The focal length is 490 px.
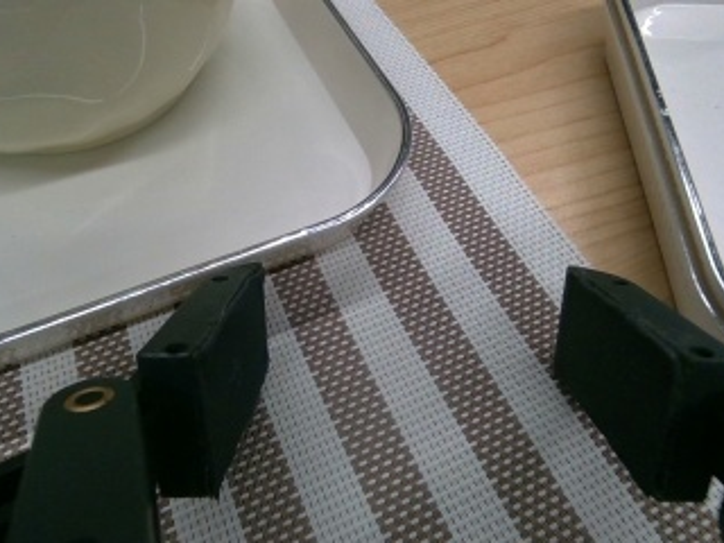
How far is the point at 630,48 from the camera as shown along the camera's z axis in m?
0.127

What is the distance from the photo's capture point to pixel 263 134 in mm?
140

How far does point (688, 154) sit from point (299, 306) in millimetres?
112

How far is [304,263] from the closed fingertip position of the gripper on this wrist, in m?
0.027

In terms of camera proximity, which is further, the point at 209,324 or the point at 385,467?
the point at 385,467

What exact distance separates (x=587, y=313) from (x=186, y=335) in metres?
0.063

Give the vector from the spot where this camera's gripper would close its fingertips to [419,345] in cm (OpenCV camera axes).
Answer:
(0.2, 0.8, -0.6)

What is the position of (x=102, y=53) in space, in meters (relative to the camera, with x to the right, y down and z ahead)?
(-0.051, -0.043, 0.097)

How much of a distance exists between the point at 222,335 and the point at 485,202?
81 millimetres

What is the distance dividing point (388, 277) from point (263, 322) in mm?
35

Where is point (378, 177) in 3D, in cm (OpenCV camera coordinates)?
(0.4, -2.5, 12.9)

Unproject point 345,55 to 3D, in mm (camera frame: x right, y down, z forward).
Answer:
(-5, -62, 141)

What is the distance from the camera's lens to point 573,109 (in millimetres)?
147

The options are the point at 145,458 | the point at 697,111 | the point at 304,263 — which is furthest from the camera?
the point at 697,111

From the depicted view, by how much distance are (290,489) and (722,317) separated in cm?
8.6

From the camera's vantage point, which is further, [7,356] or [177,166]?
[177,166]

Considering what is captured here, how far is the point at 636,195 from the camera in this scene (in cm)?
13.0

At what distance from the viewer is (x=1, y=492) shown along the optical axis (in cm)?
6.0

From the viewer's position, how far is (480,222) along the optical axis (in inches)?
4.91

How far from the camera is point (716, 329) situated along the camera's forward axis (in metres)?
0.092

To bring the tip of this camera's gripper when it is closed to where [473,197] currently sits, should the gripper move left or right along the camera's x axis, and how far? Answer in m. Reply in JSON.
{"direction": "right", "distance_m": 0.019}

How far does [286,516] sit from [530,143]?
11.4 cm

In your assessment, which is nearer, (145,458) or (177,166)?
(145,458)

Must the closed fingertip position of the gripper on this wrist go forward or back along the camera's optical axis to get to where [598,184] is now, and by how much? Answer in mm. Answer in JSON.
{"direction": "forward", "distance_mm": 19}

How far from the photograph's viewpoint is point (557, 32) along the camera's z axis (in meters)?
0.166

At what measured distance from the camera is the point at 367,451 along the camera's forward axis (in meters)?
0.096

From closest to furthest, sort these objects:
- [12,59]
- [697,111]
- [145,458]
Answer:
[145,458]
[12,59]
[697,111]
